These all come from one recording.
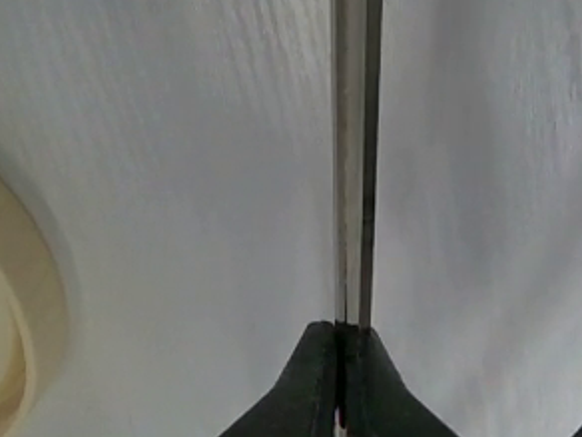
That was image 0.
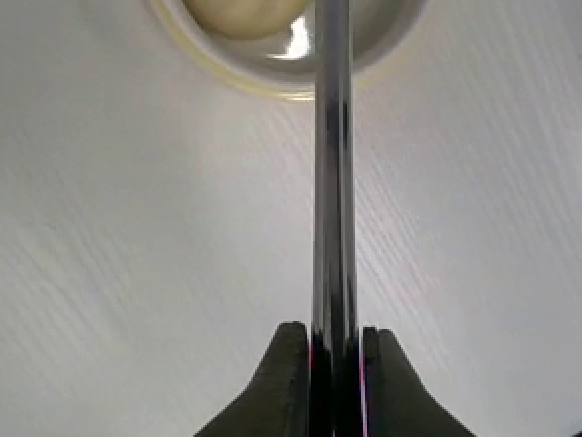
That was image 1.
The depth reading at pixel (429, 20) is 35 centimetres.
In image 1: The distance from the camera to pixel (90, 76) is 34 centimetres.
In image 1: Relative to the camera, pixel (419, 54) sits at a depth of 35 centimetres.
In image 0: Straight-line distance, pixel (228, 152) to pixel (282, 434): 10 centimetres.
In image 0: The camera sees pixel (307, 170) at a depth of 18 centimetres.
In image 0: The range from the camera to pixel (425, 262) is 18 centimetres.
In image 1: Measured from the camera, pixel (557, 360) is 38 centimetres away.
